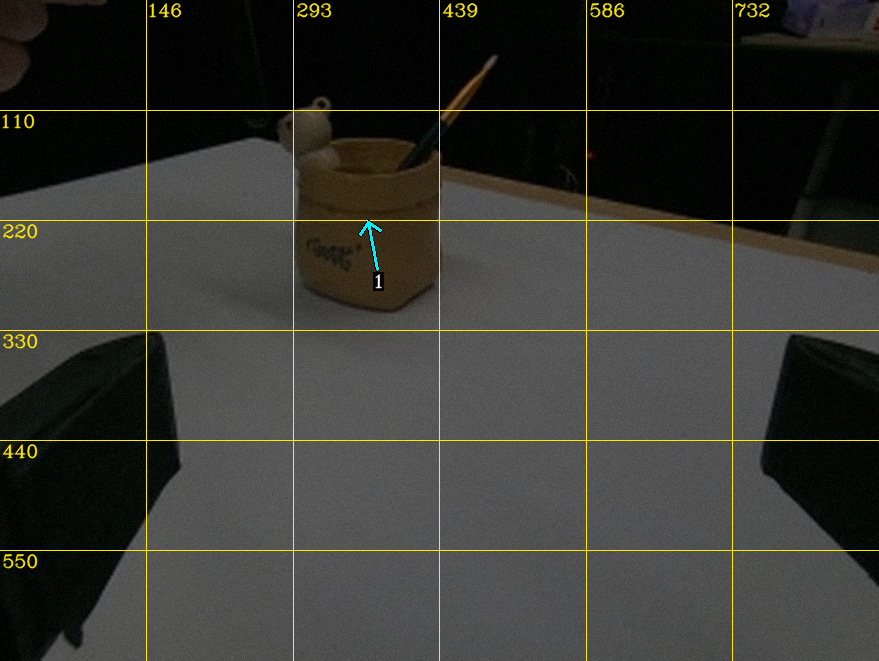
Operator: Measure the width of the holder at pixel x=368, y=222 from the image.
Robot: 7.7 cm
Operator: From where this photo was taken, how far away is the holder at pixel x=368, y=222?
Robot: 30.5 cm
